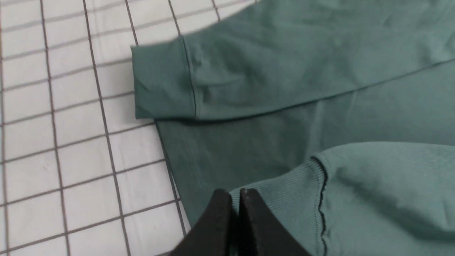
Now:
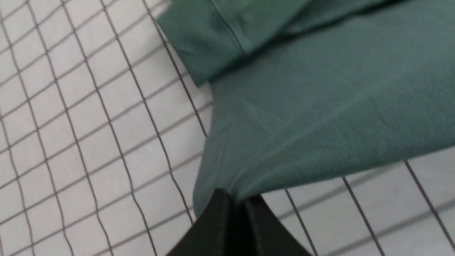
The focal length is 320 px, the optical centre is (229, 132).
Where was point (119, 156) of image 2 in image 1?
out of view
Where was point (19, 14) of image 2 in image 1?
out of view
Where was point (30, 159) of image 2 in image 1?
out of view
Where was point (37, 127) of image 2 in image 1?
out of view
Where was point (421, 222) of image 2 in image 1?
out of view
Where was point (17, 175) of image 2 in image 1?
out of view
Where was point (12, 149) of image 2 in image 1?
out of view
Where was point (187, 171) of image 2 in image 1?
out of view
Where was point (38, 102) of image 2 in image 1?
out of view
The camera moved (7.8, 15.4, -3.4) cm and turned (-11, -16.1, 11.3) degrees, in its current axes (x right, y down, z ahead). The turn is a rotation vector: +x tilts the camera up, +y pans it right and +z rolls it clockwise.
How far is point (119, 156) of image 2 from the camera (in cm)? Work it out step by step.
Same point in image 1: out of view, so can't triangulate
Depth ≈ 34.7 cm
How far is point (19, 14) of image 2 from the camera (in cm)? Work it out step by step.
Same point in image 1: out of view, so can't triangulate
Depth ≈ 42.3 cm
